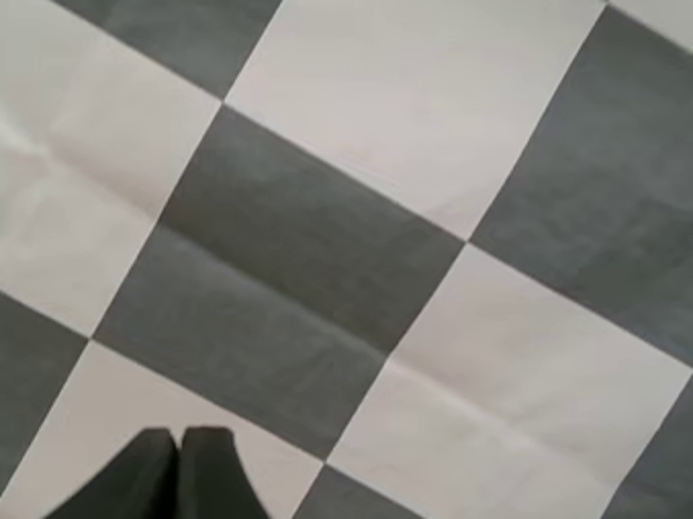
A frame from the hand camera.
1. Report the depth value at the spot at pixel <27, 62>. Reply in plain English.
From the viewpoint of this photo, the spot at pixel <27, 62> is 41.1cm away.
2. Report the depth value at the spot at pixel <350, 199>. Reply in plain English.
From the viewpoint of this photo, the spot at pixel <350, 199> is 44.3cm away.
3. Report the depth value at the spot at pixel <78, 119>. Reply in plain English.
From the viewpoint of this photo, the spot at pixel <78, 119> is 42.1cm away.
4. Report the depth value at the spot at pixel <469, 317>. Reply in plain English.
From the viewpoint of this photo, the spot at pixel <469, 317> is 46.4cm away.
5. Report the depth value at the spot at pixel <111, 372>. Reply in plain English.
From the viewpoint of this photo, the spot at pixel <111, 372> is 44.8cm away.
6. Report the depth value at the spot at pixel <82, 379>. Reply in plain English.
From the viewpoint of this photo, the spot at pixel <82, 379> is 44.6cm away.
